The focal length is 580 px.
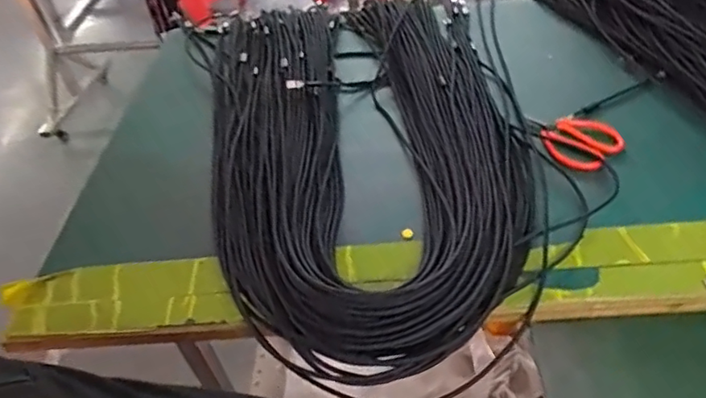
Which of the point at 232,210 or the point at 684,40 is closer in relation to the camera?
the point at 232,210

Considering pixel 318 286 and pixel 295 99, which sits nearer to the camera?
pixel 318 286

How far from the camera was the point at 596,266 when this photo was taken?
1.604 ft

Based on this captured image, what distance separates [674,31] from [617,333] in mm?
420

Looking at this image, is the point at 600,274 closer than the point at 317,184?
Yes

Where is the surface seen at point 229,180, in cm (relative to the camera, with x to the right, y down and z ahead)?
(-13.1, -2.0, 62.3)

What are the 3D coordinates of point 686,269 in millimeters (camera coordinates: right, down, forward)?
(284, 60, 474)

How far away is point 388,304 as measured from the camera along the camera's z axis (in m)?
0.429

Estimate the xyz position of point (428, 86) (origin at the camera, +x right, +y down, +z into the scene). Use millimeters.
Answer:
(93, -137, 706)

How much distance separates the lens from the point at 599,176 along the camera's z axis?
57.9 cm

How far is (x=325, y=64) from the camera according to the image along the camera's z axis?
0.774 metres

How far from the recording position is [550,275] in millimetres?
482

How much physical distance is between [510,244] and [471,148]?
0.477 feet

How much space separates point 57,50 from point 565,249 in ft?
8.588

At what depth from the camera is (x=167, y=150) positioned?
0.798 meters

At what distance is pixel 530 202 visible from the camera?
0.536 metres

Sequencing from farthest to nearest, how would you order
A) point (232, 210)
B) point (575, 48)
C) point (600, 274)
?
point (575, 48), point (232, 210), point (600, 274)

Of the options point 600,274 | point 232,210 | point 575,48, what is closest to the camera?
point 600,274

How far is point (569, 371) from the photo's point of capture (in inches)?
17.39

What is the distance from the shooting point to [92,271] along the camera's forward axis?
554 millimetres

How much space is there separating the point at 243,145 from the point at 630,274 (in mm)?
422

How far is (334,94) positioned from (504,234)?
1.107ft

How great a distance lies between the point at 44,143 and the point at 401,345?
7.764ft
